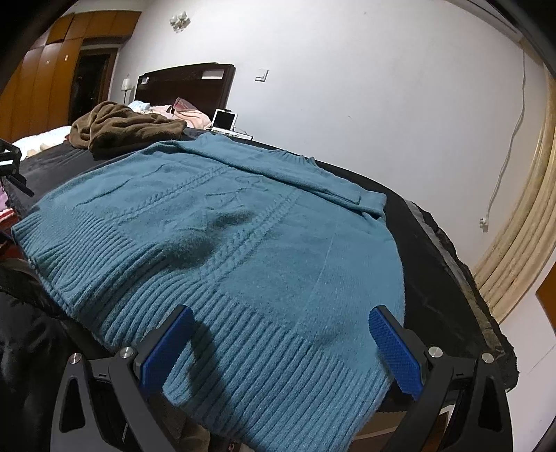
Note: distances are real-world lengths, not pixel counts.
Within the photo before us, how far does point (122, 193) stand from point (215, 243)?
0.151 metres

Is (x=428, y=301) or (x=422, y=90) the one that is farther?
(x=422, y=90)

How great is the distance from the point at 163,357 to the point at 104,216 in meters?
0.174

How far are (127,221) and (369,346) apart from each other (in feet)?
0.778

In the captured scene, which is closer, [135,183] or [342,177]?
[135,183]

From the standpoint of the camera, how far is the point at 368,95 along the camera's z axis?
33.06 inches

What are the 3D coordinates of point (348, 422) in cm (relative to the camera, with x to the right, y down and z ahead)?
(3.9, 10.1, 8.7)

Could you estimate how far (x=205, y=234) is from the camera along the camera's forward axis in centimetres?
18.4

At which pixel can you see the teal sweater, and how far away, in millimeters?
(222,243), 188 millimeters

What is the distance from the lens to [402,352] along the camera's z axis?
7.0cm

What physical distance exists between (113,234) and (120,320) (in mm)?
85

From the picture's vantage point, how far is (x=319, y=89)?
951 mm

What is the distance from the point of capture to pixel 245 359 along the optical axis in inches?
4.32

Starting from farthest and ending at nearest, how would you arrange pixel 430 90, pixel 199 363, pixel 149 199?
pixel 430 90, pixel 149 199, pixel 199 363

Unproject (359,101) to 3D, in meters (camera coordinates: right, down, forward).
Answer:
(0.410, -0.755, 0.879)

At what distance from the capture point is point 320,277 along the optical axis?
18.8cm

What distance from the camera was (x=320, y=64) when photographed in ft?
2.855

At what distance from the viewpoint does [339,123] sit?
98.8 centimetres
